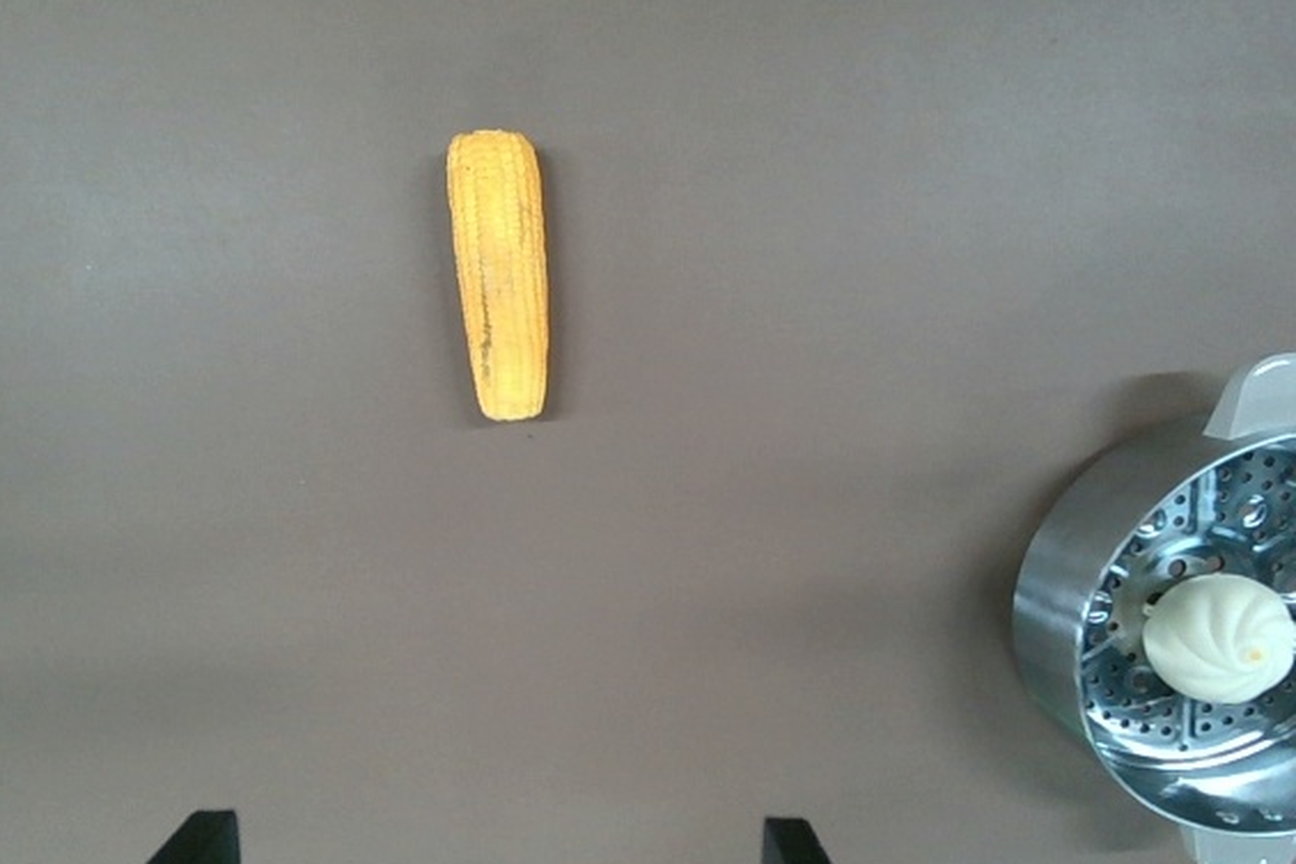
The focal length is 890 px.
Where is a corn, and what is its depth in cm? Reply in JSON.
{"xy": [503, 273], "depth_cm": 47.0}
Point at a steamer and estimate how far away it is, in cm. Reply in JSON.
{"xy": [1076, 626], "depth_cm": 48.0}
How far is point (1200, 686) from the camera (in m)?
0.529
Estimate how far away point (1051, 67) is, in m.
0.484
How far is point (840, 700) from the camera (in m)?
0.572
